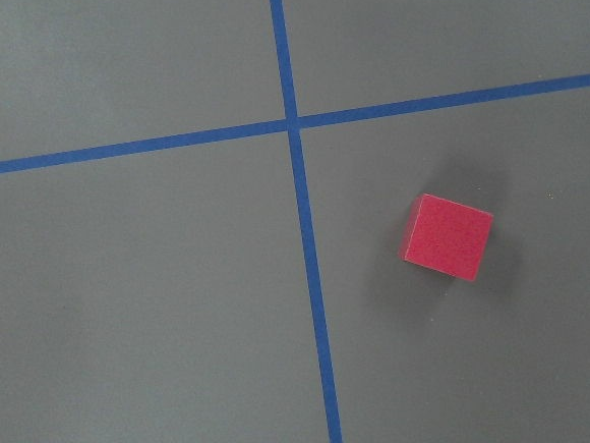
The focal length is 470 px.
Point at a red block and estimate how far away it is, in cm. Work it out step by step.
Position in the image: (446, 233)
Edge pixels: (435, 269), (455, 203)
Apparent size = sqrt((455 - 435)^2 + (269 - 203)^2) = 69 px
Real size ≈ 4.9 cm
Depth = focal length * real size / apparent size = 470 * 4.9 / 69 = 33.4 cm
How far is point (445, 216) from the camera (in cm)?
33.4
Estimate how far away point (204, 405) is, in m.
0.384
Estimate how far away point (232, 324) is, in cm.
38.6
